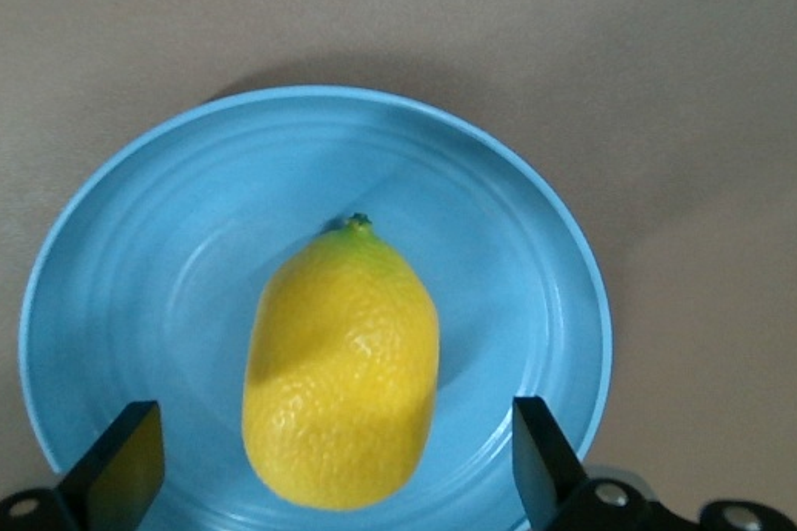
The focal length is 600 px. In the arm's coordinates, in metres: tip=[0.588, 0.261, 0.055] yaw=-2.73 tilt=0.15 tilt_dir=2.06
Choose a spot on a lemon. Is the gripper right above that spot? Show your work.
Lemon: at (340, 376)
Going straight down, the gripper lands at: (338, 407)
Gap right in the image ≈ 0.002 m
Gap up in the image ≈ 0.020 m
Image right, in the arm's axes = (cos(yaw), sin(yaw)) = (cos(-2.73), sin(-2.73)) = (-0.916, -0.400)
Image up, in the arm's axes = (-sin(yaw), cos(yaw)) = (0.400, -0.916)
Move = gap right × image right + gap up × image up = 0.002 × (-0.916, -0.400) + 0.020 × (0.400, -0.916) = (0.006, -0.019) m
New position = tip + move = (0.588, 0.261) + (0.006, -0.019) = (0.594, 0.242) m
Length of the move = √(0.006² + (-0.019)²) = 0.01992 m
Lined up (within 0.02 m)? 0.01992 < 0.02, so yes
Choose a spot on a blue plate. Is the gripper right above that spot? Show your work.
Blue plate: at (156, 260)
Going straight down, the gripper lands at: (338, 407)
Gap right in the image ≈ -0.061 m
Gap up in the image ≈ 0.028 m
Image right, in the arm's axes = (cos(yaw), sin(yaw)) = (cos(-2.73), sin(-2.73)) = (-0.916, -0.400)
Image up, in the arm's axes = (-sin(yaw), cos(yaw)) = (0.400, -0.916)
Move = gap right × image right + gap up × image up = -0.061 × (-0.916, -0.400) + 0.028 × (0.400, -0.916) = (0.067, -0.001) m
New position = tip + move = (0.588, 0.261) + (0.067, -0.001) = (0.655, 0.260) m
Length of the move = √(0.067² + (-0.001)²) = 0.067 m
Lined up (within 0.02 m)? 0.067 ≥ 0.02, so no
